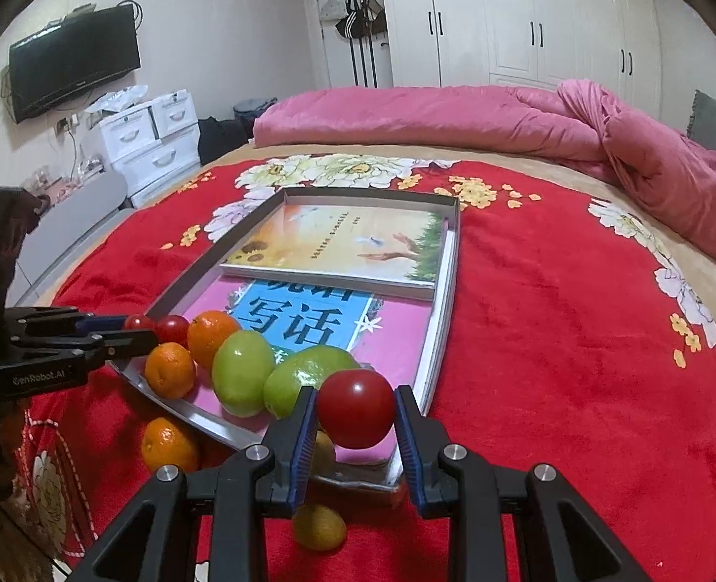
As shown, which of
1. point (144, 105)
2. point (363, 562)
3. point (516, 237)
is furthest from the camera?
point (144, 105)

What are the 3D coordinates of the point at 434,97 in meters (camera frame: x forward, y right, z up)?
(0.649, 0.194, 0.503)

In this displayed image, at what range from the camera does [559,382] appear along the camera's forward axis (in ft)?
0.523

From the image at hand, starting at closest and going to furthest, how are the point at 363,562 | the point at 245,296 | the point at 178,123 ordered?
the point at 363,562, the point at 245,296, the point at 178,123

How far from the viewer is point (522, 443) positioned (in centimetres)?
13.4

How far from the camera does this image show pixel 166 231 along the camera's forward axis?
380mm

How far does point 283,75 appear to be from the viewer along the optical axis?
2305 mm

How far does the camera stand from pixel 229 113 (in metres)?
1.904

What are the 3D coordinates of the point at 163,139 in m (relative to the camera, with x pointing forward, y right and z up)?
(1.133, -0.952, 0.774)

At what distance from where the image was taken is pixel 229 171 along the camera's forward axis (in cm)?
54.9

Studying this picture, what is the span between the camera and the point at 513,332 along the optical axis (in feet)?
0.637

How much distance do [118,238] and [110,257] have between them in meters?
0.064

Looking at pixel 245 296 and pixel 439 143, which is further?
pixel 439 143

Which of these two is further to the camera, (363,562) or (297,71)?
(297,71)

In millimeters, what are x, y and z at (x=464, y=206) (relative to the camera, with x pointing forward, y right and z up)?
(342, 128, 104)

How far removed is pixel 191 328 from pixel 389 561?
0.182m

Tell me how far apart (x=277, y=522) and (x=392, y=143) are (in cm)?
70.7

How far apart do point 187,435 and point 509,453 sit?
0.603 ft

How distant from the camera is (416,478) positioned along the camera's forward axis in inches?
2.67

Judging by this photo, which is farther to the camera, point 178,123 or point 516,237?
point 178,123

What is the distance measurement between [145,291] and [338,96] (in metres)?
0.741

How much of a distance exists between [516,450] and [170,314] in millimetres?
281

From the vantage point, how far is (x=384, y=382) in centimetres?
10.9
